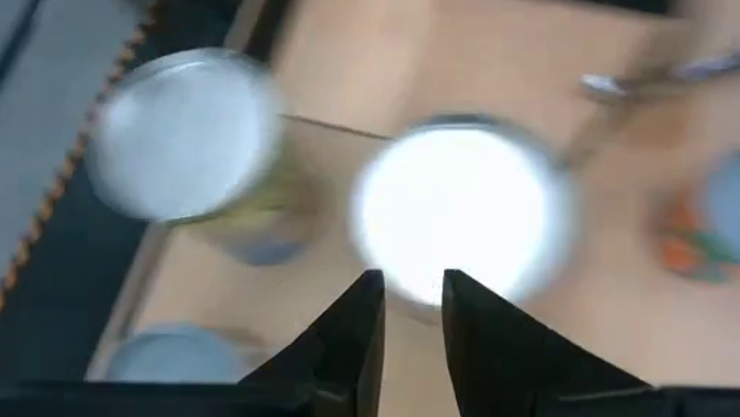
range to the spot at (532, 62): 322 millimeters.
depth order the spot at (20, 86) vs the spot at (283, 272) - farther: The spot at (20, 86).
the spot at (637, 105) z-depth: 305 millimeters.
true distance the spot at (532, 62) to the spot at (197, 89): 241 millimeters.
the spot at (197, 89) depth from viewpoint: 167 millimeters.
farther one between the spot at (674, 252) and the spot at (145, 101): The spot at (674, 252).
